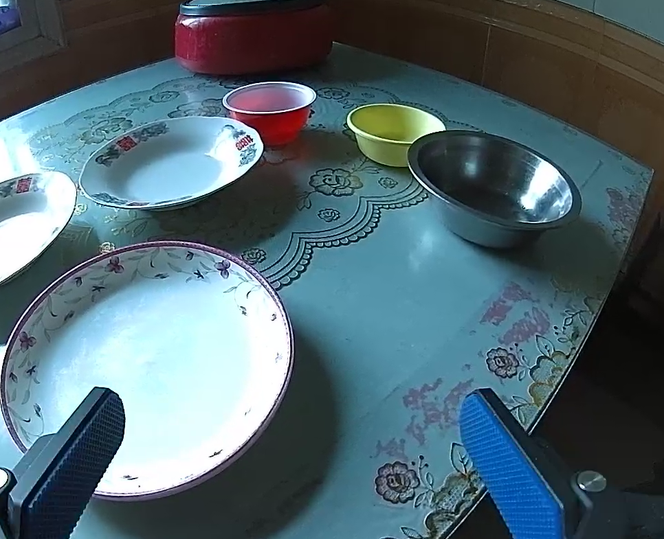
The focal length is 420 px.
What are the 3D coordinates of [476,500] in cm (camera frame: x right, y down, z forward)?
(8.8, 13.6, 21.4)

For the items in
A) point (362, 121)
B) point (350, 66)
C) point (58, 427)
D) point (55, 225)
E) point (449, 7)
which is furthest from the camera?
point (449, 7)

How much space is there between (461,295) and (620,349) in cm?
141.4

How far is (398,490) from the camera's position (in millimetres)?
220

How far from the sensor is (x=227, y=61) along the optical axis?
2.245 feet

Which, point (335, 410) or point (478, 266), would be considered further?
point (478, 266)

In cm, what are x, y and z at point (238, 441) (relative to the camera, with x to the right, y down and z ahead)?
(-5.0, 9.5, 21.5)

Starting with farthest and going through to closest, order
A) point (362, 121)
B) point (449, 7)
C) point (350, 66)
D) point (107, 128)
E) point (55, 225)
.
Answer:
point (449, 7) → point (350, 66) → point (107, 128) → point (362, 121) → point (55, 225)

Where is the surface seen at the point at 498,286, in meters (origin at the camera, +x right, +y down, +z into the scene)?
(0.144, 0.015, 0.346)

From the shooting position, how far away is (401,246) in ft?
1.24

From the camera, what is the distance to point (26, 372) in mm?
236

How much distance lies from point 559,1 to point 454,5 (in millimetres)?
407

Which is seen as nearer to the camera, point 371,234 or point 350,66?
point 371,234

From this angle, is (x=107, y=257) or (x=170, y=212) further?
(x=170, y=212)

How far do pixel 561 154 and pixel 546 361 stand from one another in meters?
0.40

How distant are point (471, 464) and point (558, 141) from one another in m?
0.55

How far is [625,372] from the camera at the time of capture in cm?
123.5

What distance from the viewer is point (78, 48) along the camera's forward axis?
1.12 m

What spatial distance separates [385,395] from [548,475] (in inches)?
7.85

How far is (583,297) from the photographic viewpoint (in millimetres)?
339

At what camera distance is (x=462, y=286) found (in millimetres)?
344

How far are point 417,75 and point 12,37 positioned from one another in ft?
4.12

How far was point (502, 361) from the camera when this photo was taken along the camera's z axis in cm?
28.9
